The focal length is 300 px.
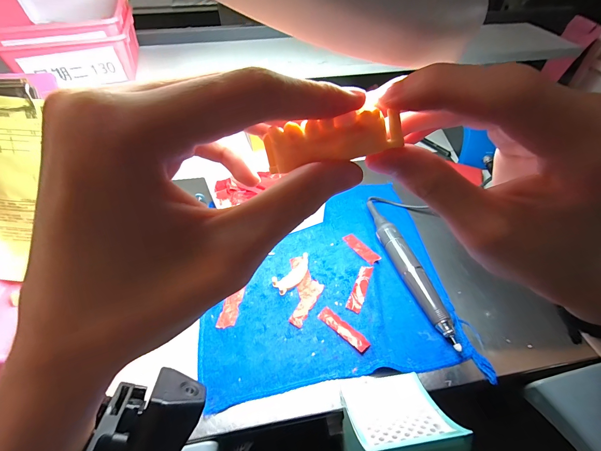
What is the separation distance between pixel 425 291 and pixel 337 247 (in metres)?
0.12

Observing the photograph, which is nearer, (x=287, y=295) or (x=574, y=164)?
(x=574, y=164)

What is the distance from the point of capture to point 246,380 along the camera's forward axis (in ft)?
0.96

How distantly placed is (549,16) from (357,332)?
1066 millimetres

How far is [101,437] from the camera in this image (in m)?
0.14

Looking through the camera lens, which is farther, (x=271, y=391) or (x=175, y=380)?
(x=271, y=391)

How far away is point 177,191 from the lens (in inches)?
3.66

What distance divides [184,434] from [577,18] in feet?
3.96

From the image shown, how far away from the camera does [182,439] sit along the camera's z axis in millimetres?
162

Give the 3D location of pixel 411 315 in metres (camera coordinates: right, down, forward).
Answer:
(0.124, 0.101, 0.336)

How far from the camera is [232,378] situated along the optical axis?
295mm

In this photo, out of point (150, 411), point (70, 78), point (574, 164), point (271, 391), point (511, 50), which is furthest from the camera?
point (511, 50)

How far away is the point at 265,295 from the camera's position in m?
0.35

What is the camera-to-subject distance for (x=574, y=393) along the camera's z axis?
284 millimetres

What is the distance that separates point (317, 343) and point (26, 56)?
0.49 meters

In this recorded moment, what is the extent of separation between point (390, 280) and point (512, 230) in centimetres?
24.5

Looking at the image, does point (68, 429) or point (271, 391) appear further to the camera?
point (271, 391)

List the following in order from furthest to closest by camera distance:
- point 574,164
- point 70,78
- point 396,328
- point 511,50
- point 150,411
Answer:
1. point 511,50
2. point 70,78
3. point 396,328
4. point 150,411
5. point 574,164

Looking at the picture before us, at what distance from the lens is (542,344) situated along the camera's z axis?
30.6cm

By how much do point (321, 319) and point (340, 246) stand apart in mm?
105

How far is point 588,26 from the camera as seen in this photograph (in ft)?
2.51

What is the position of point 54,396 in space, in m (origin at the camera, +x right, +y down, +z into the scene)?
(-0.085, 0.059, 0.104)

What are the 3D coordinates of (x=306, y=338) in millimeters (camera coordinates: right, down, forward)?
(6, 119, 320)
